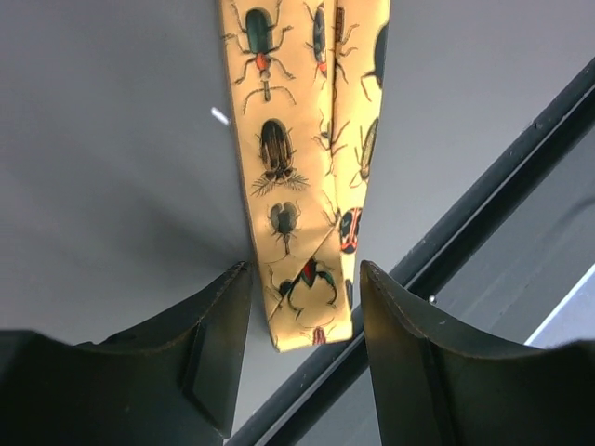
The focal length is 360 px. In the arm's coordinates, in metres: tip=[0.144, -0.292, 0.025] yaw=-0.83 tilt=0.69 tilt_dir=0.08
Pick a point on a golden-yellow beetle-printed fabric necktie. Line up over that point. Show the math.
Golden-yellow beetle-printed fabric necktie: at (307, 59)
Spot straight below the gripper: (304, 270)
Error right in the picture ≈ 0.002 m
Error up in the picture ≈ 0.079 m
Picture right, in the arm's axes = (cos(yaw), sin(yaw)) = (cos(-0.83), sin(-0.83)) = (0.675, -0.738)
Picture up, in the arm's axes = (-sin(yaw), cos(yaw)) = (0.738, 0.675)
Move = error right × picture right + error up × picture up = 0.002 × (0.675, -0.738) + 0.079 × (0.738, 0.675) = (0.060, 0.052) m
New position = tip + move = (0.144, -0.292) + (0.060, 0.052) = (0.204, -0.240) m
Length of the move = √(0.060² + 0.052²) = 0.079 m
Lined up already (within 0.02 m)? 0.079 ≥ 0.02, so no
